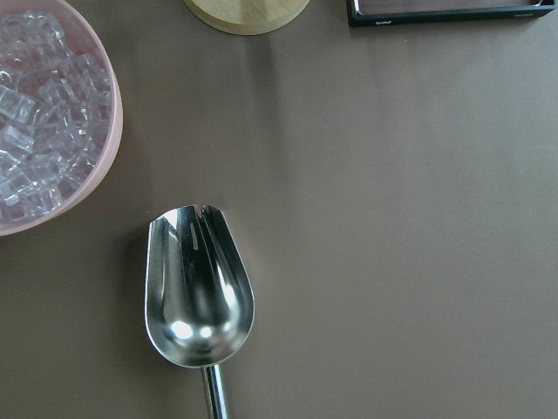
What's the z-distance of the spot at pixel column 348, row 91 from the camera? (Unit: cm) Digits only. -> 41.3
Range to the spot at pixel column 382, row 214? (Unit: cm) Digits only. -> 41.0
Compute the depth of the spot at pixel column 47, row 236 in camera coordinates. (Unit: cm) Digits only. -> 39.3
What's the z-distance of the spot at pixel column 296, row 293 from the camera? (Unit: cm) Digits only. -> 40.3
